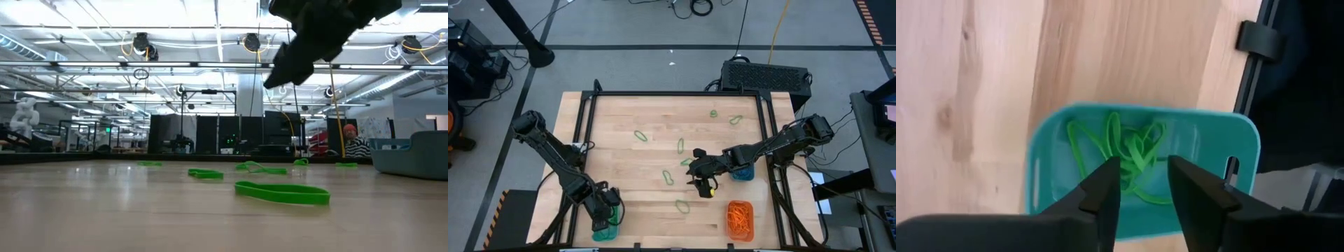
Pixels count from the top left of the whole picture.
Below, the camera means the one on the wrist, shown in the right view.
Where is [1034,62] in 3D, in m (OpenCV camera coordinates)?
(-0.063, -0.047, 0.162)

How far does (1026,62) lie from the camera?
0.16 metres

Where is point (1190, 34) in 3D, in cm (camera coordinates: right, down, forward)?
(5.9, -8.1, 19.4)

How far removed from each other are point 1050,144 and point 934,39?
0.10 meters

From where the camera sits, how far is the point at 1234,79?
0.710 feet

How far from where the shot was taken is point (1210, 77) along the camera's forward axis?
0.21m

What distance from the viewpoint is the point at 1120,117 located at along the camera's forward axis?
18.3cm

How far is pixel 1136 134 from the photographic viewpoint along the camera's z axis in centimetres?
18.1

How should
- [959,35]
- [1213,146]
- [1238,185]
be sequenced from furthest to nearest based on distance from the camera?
[1213,146] > [1238,185] > [959,35]

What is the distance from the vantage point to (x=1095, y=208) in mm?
61

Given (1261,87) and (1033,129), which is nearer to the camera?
(1033,129)

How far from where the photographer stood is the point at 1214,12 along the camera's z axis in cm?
19.6

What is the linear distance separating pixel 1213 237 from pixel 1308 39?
0.28m

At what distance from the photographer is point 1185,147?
0.690 feet

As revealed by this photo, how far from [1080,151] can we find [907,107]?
11.7 cm

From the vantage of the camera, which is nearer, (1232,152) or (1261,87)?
(1232,152)

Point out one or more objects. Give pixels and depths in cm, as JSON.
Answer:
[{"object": "teal basket", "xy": [1211, 132], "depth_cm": 19.3}]

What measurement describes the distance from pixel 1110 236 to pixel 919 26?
0.550 ft
